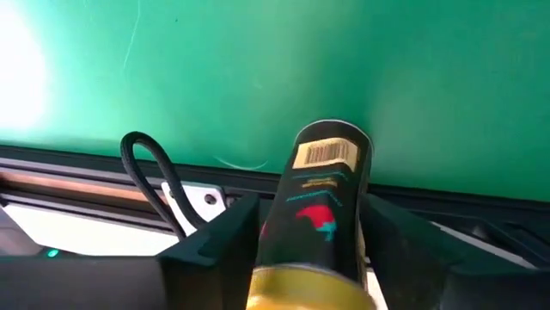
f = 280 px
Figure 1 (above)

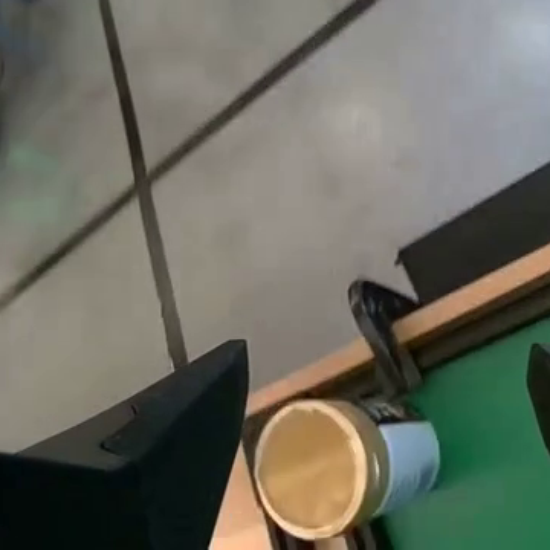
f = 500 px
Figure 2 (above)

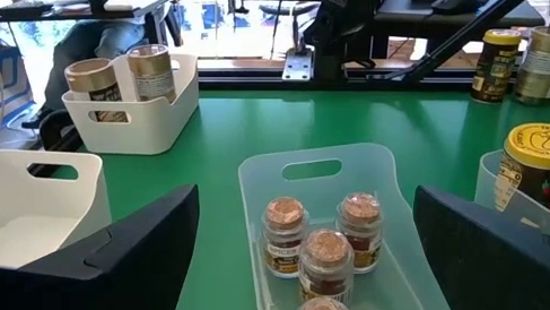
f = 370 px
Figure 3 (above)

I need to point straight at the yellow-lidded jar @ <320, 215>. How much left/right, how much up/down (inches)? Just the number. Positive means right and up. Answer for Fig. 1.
[0.3, -0.2]
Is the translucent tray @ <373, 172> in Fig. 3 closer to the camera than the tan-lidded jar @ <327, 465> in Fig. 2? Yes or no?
no
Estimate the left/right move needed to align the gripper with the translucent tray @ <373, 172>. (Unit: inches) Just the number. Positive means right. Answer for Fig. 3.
3.5
